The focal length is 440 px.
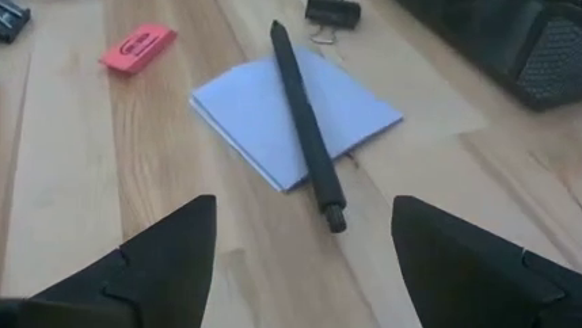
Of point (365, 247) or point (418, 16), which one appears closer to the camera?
point (365, 247)

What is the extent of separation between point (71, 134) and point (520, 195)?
0.672 feet

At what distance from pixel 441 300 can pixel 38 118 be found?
205 millimetres

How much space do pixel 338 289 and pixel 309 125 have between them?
7.0 centimetres

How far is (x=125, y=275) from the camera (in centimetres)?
6.5

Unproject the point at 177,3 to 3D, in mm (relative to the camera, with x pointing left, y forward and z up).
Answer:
(79, 293, 111)

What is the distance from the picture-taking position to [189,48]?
257mm

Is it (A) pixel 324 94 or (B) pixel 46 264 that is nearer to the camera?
(B) pixel 46 264

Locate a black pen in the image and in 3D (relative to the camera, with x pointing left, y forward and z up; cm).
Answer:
(305,125), at (-0.6, 19.5, 1.7)

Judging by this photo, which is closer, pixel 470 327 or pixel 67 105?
pixel 470 327

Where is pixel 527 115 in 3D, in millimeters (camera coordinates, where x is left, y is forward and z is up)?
(-117, 226, 24)

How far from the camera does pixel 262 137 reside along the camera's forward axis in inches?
8.05

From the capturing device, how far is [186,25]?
27.5cm

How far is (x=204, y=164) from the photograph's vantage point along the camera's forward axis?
0.648 feet

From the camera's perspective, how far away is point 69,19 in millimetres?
277

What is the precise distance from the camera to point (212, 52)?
10.06 inches

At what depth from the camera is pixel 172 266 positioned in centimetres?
7.3

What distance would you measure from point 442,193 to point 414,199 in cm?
9.4
